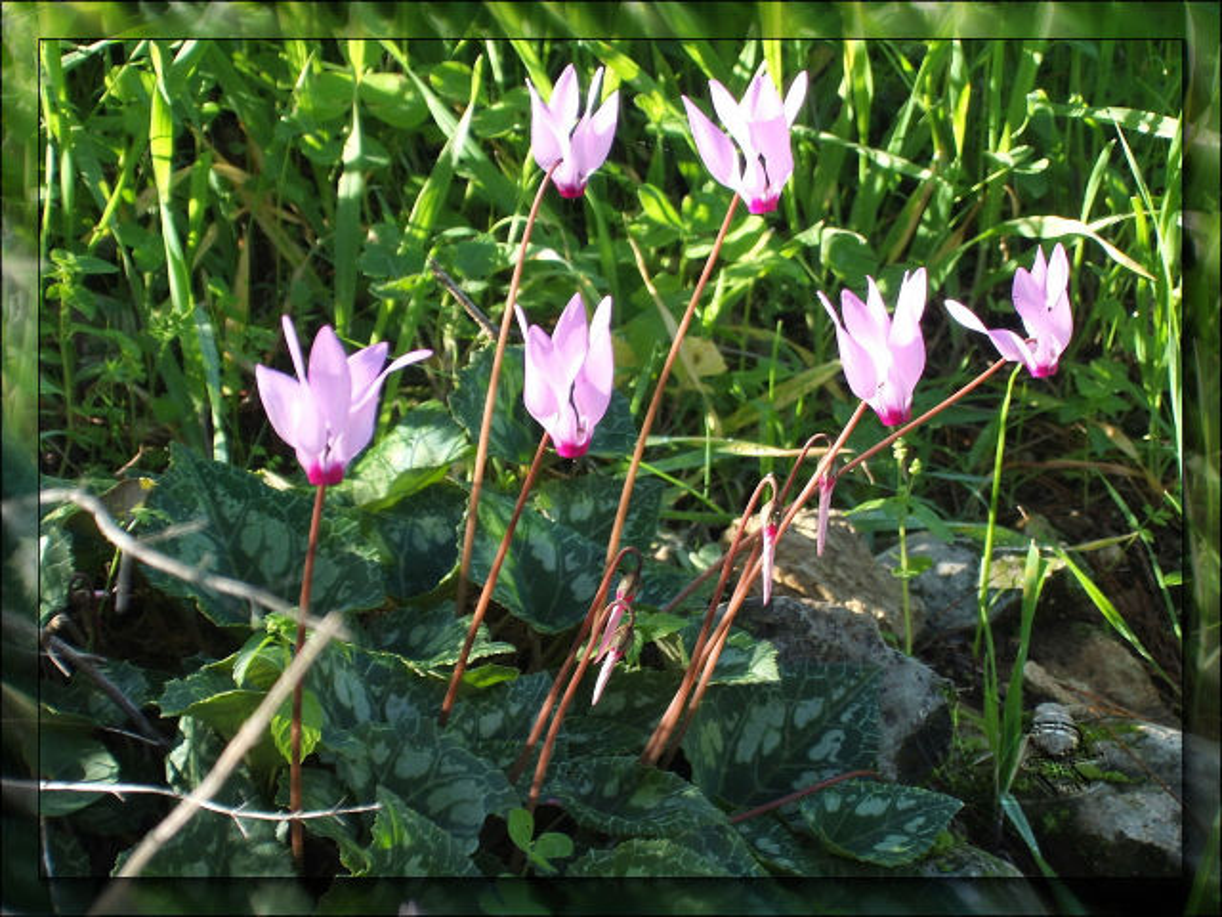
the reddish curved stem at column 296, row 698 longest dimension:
11.7 cm
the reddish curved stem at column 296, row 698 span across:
0.3 cm
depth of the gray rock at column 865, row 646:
83.5 cm
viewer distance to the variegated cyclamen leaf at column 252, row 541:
78.9 cm
